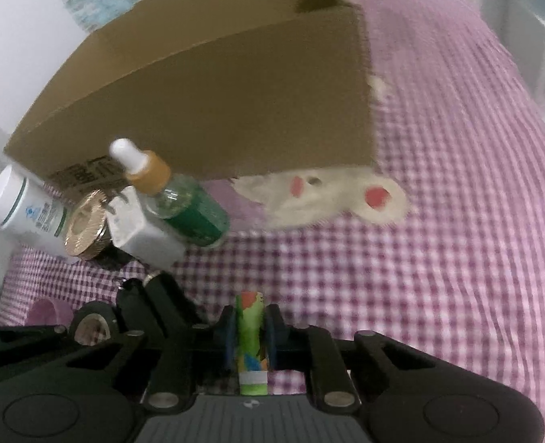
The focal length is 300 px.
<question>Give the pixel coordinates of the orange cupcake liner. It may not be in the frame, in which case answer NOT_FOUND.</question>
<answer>NOT_FOUND</answer>
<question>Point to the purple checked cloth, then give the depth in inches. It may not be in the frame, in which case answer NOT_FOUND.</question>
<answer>(435, 248), 6.0 inches</answer>
